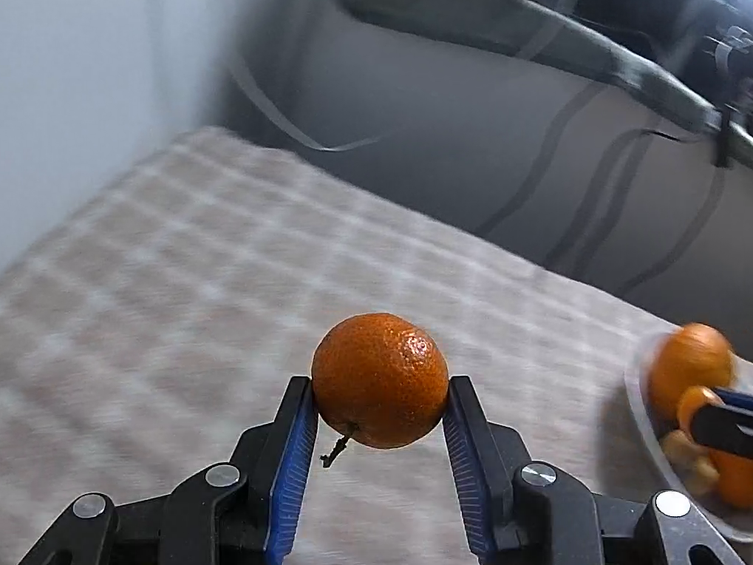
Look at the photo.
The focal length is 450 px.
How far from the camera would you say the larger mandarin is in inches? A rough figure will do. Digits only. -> 4
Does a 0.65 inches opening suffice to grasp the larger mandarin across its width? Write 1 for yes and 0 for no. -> 0
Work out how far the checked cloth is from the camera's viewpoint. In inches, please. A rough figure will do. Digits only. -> 8
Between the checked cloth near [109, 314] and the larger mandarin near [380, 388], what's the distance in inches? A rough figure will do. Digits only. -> 7
